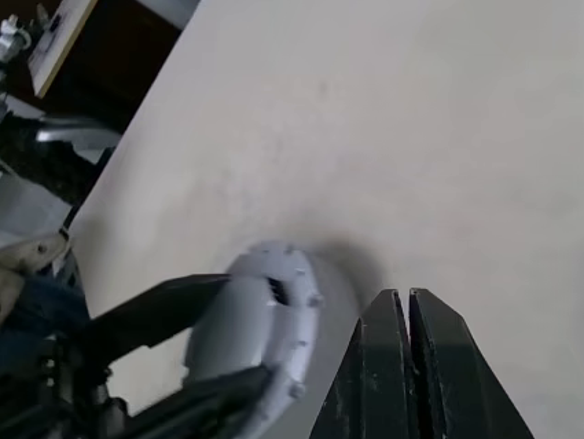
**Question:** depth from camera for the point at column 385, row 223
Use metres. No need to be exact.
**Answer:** 0.23 metres from the camera.

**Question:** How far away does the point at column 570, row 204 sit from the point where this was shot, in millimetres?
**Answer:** The point at column 570, row 204 sits about 166 millimetres away.

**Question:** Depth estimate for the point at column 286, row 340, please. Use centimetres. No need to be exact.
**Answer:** The point at column 286, row 340 sits about 20 centimetres away.

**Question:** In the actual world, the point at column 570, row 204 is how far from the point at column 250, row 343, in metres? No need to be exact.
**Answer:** The distance is about 0.12 metres.

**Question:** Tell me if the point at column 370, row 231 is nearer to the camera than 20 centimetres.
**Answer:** No

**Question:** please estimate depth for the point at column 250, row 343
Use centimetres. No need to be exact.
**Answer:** Close to 21 centimetres.

